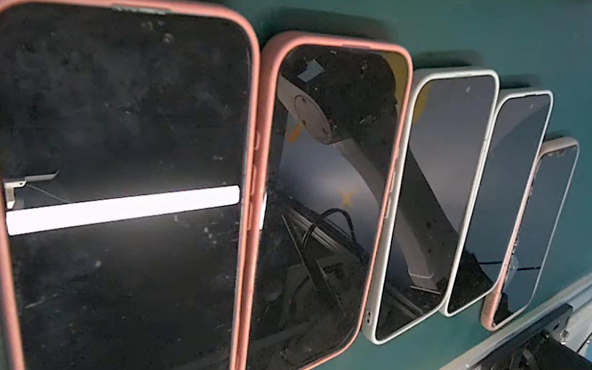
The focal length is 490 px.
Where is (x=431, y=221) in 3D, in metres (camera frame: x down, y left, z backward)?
(0.020, -0.078, -0.268)

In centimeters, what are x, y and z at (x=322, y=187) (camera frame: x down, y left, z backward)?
(0.1, -1.2, -20.3)

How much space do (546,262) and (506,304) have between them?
0.290 feet

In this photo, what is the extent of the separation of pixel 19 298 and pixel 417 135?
166 mm

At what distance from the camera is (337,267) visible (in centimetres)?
22.8

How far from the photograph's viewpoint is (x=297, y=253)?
0.209 meters

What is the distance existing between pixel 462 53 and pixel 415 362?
0.678 feet

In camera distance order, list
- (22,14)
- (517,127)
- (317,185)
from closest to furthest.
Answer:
(22,14)
(317,185)
(517,127)

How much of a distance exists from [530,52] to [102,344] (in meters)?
0.269

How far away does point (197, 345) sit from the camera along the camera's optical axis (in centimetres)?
19.3

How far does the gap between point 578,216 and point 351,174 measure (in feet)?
1.197

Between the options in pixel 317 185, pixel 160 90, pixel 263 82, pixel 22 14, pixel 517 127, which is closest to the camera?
pixel 22 14

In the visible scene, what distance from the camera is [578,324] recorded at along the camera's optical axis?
61.6cm

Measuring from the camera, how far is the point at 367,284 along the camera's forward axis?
249 millimetres

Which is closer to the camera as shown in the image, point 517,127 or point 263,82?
point 263,82

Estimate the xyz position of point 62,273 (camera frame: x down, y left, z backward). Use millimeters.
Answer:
(24, 65, -152)

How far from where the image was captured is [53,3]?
125 mm

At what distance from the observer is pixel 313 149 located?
19.2 centimetres

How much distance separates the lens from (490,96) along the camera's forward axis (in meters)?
0.255

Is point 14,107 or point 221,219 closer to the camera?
point 14,107

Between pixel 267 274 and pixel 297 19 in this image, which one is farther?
pixel 267 274

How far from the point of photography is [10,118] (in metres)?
0.130
